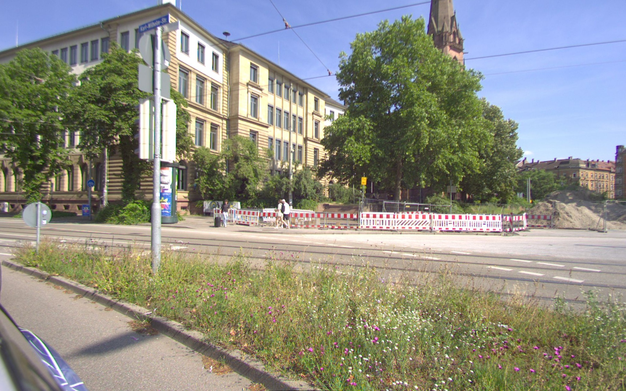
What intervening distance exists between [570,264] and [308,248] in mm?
7198

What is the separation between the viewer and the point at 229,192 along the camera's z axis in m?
32.0

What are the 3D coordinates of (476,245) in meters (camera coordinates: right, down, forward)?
(6.43, 1.91, 12.44)

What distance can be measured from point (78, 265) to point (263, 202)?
24.0m

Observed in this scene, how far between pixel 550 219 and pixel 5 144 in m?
42.4

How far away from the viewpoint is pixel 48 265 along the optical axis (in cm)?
673

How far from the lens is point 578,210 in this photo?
2692 cm

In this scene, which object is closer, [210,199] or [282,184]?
[282,184]

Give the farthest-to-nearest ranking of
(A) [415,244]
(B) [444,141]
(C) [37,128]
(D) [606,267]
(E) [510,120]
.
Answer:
1. (E) [510,120]
2. (B) [444,141]
3. (C) [37,128]
4. (A) [415,244]
5. (D) [606,267]

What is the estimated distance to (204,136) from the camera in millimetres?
35671

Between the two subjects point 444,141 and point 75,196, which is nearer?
point 444,141

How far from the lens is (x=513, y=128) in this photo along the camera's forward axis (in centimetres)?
4018

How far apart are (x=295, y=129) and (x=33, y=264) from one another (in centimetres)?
4379

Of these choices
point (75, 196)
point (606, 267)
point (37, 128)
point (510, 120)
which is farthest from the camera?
point (510, 120)

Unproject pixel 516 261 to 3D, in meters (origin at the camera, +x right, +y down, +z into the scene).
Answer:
(5.59, 1.75, 8.70)

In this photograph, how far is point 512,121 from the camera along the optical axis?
41.1 m

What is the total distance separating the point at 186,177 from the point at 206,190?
96.4 inches

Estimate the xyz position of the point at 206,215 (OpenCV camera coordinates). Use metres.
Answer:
(-9.97, 2.01, 31.82)

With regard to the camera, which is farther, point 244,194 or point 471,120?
point 471,120

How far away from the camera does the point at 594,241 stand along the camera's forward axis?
1504 cm

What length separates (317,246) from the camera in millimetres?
11574

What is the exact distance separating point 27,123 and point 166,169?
1428 centimetres

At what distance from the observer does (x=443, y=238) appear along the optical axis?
53.0ft
